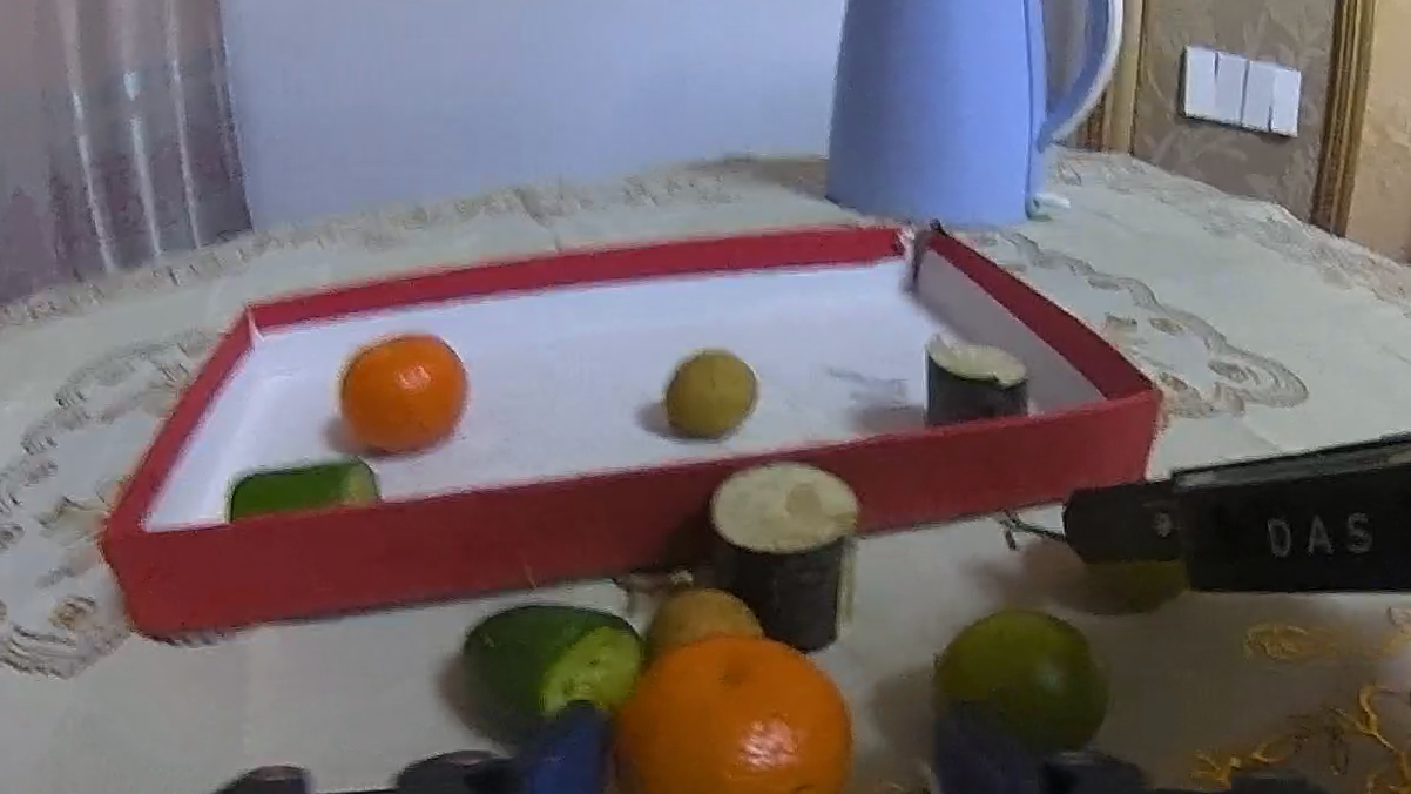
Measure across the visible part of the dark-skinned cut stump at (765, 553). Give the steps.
True span ≈ 3.1 cm
Opposite edges: (711, 547), (848, 563)
Span in the image = √((848 - 711)² + (563 - 547)²) = 138 px
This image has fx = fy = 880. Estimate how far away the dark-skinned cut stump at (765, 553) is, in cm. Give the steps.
Distance from the camera = focal length × true span / span in the image = 880 × 3.1 / 138 = 19.8 cm
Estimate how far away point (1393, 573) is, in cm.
10.5
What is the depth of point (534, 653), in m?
0.168
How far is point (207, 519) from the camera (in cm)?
24.4
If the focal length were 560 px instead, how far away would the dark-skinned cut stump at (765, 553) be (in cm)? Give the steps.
Distance from the camera = focal length × true span / span in the image = 560 × 3.1 / 138 = 12.6 cm
